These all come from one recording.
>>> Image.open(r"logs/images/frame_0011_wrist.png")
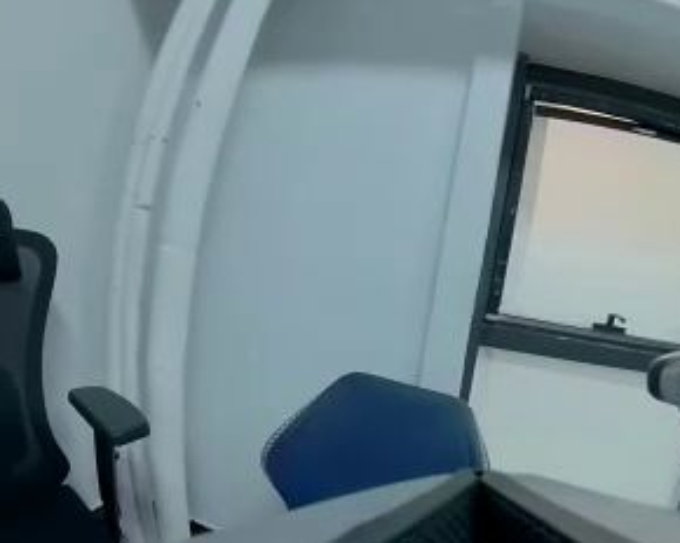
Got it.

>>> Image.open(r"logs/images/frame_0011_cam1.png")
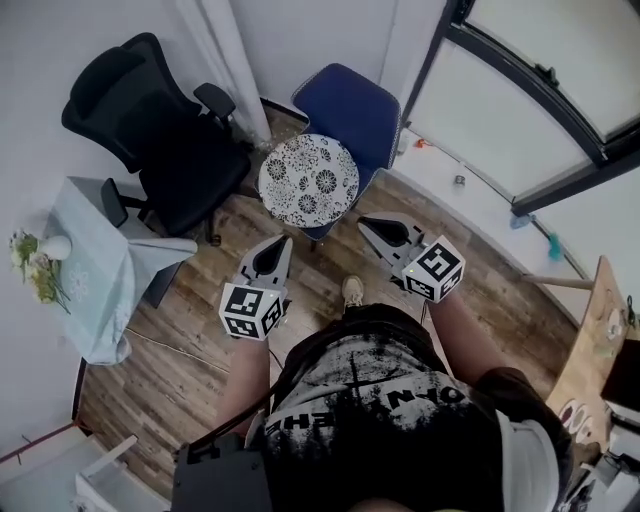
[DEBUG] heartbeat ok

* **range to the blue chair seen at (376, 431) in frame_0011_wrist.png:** 0.64m
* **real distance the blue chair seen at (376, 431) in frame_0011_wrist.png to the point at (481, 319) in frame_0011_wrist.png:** 0.53m
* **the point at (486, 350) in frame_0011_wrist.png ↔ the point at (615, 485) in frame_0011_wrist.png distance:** 0.70m
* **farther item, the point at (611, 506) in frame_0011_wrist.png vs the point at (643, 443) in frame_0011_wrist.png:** the point at (643, 443) in frame_0011_wrist.png
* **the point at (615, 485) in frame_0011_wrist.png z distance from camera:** 0.84m
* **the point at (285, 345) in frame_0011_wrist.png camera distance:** 0.96m
